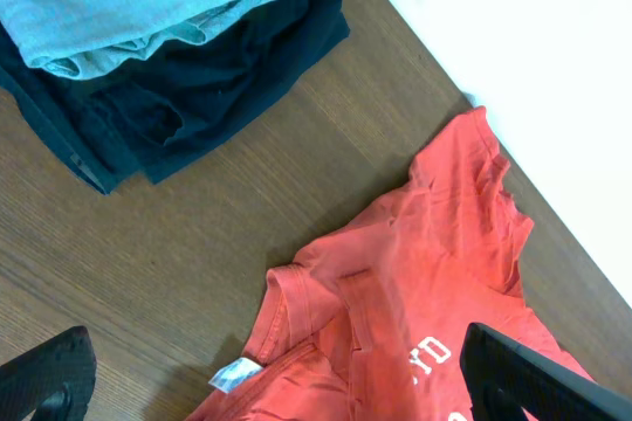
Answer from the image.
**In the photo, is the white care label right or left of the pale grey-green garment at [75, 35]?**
right

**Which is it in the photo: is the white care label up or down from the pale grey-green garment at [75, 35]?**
down

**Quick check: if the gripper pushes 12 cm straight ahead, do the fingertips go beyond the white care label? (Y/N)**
N

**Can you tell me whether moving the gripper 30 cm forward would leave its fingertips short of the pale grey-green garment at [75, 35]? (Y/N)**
N

